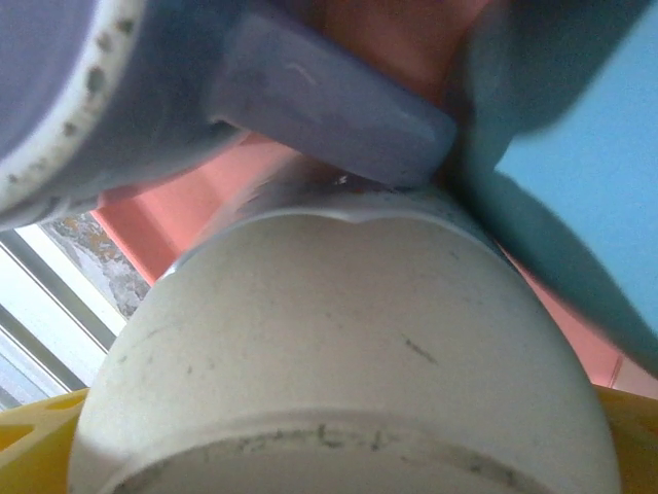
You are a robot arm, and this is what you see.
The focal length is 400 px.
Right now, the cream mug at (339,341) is 5.4 centimeters from the gripper tips.
